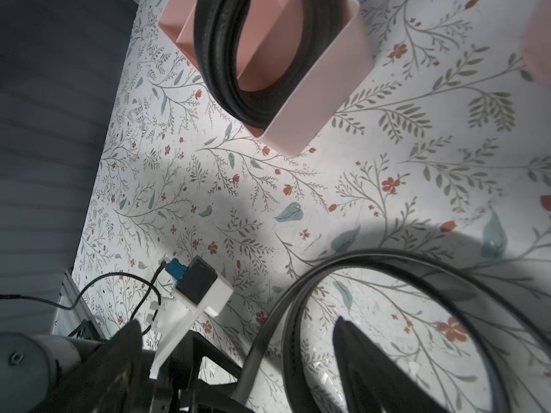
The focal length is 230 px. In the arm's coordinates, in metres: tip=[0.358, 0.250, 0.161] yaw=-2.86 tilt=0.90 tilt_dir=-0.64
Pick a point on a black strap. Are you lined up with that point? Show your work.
Black strap: at (221, 14)
Spot straight below the gripper: (344, 291)
Gap right in the image ≈ -0.023 m
Gap up in the image ≈ 0.167 m
Image right, in the arm's axes = (cos(yaw), sin(yaw)) = (cos(-2.86), sin(-2.86)) = (-0.961, -0.278)
Image up, in the arm's axes = (-sin(yaw), cos(yaw)) = (0.278, -0.961)
Move = gap right × image right + gap up × image up = -0.023 × (-0.961, -0.278) + 0.167 × (0.278, -0.961) = (0.069, -0.154) m
New position = tip + move = (0.358, 0.250) + (0.069, -0.154) = (0.427, 0.096) m
Length of the move = √(0.069² + (-0.154)²) = 0.169 m
Lined up (within 0.02 m)? 0.169 ≥ 0.02, so no
